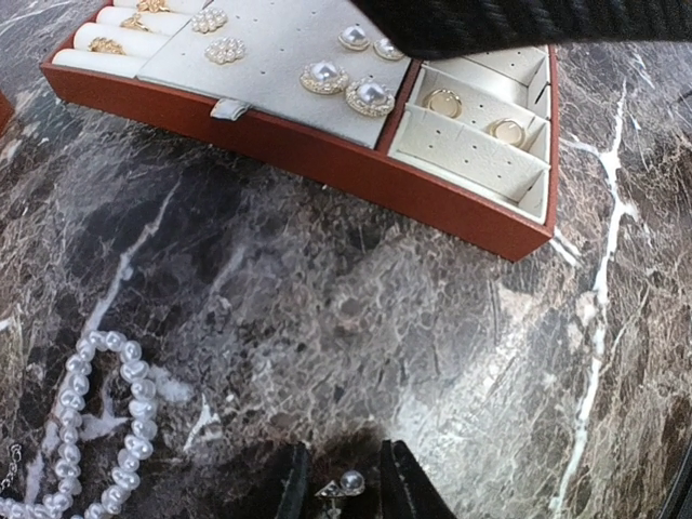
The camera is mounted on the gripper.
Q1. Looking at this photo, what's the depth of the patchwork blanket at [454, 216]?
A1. I can't spot any patchwork blanket.

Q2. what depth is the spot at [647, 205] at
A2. 0.142 metres

